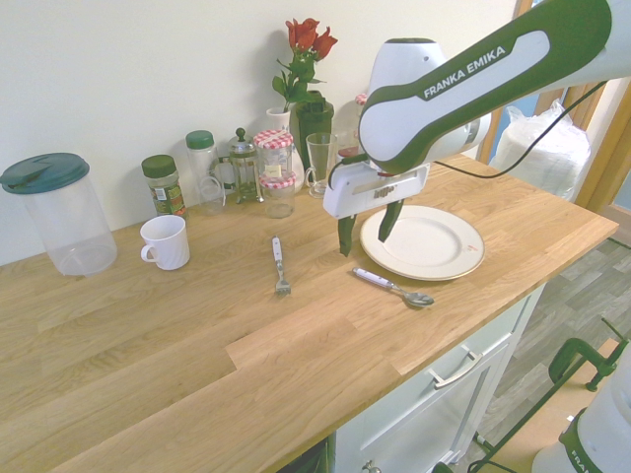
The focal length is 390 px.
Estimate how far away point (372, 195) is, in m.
0.617
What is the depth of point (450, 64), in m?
0.363
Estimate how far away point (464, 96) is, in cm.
35.9
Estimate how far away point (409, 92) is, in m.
0.397
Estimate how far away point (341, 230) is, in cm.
66.5
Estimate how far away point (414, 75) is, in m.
0.493
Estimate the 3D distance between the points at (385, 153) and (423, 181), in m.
0.261
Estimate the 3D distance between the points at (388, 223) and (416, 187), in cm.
8.0
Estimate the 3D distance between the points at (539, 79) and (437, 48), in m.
0.205
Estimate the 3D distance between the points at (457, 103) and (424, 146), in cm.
5.5
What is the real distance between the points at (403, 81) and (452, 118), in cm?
15.4
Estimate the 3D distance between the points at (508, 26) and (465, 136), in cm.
15.0
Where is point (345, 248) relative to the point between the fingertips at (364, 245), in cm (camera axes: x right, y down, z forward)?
-3.7, 0.4, -3.4
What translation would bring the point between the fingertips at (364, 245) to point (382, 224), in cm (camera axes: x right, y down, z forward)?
3.4, -4.0, 0.4
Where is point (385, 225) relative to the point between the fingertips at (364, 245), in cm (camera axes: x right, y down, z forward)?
3.9, -3.8, -0.5
